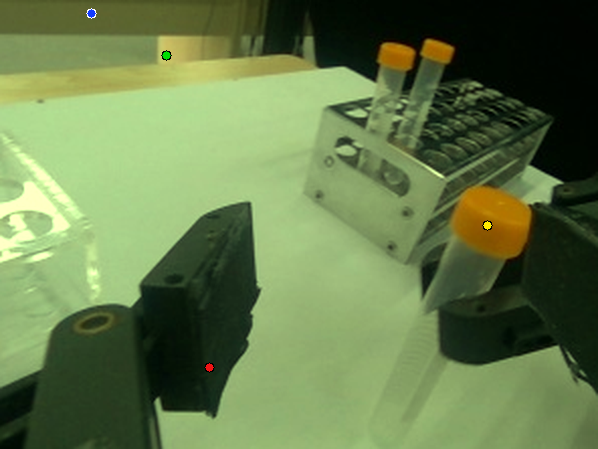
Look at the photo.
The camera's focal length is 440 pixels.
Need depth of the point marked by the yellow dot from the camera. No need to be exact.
11 cm
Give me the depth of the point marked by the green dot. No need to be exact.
222 cm
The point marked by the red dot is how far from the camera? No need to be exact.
8 cm
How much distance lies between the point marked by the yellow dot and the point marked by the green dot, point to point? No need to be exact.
237 cm
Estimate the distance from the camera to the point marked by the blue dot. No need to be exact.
145 cm
